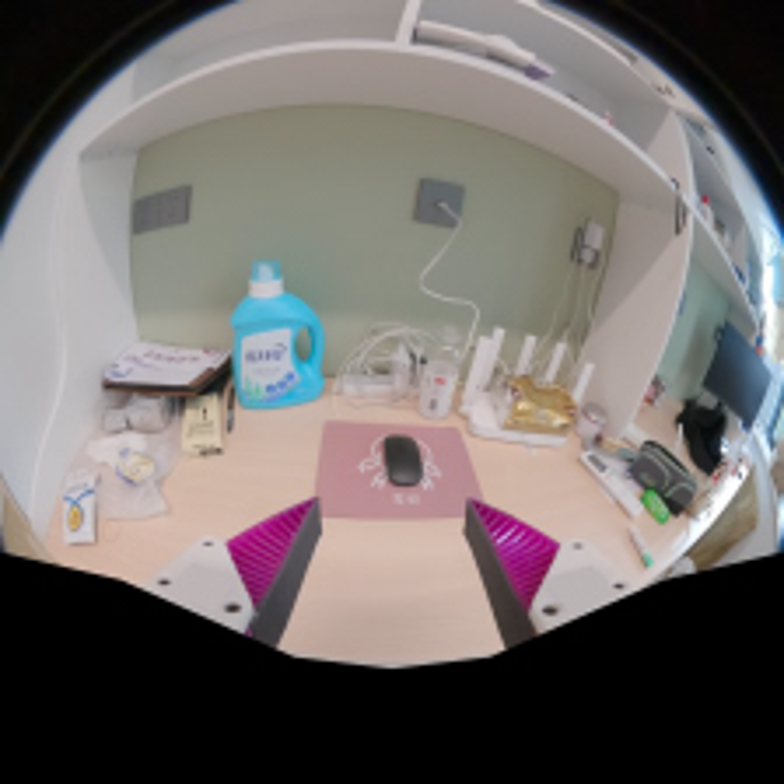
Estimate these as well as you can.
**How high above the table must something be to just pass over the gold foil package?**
approximately 11.2 cm

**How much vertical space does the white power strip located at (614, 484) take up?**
approximately 2.3 cm

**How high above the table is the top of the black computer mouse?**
approximately 2.3 cm

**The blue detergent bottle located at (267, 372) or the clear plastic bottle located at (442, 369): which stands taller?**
the blue detergent bottle

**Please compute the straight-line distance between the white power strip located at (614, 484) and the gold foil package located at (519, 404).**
approximately 26.7 cm

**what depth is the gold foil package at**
approximately 54.7 cm

